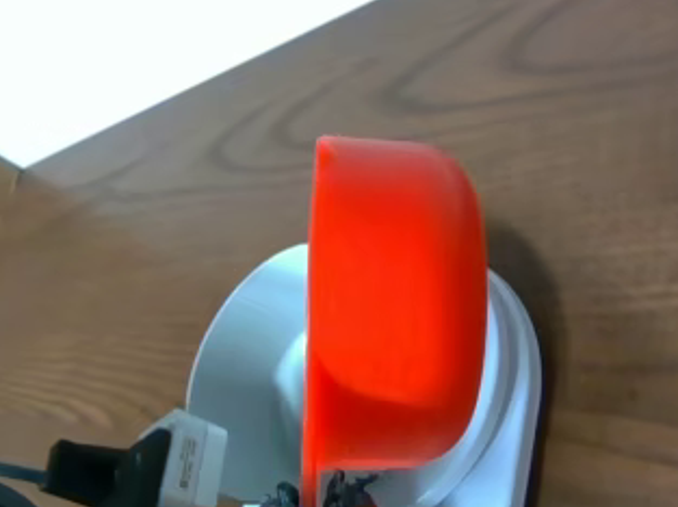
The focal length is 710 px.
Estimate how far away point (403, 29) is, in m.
0.494
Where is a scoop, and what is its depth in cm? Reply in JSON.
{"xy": [395, 306], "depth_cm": 9.1}
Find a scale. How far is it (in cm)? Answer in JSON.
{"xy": [514, 436], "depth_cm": 28.2}
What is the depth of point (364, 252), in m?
0.093
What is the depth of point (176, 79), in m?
0.708
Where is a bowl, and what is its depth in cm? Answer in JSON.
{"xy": [241, 358], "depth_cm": 35.3}
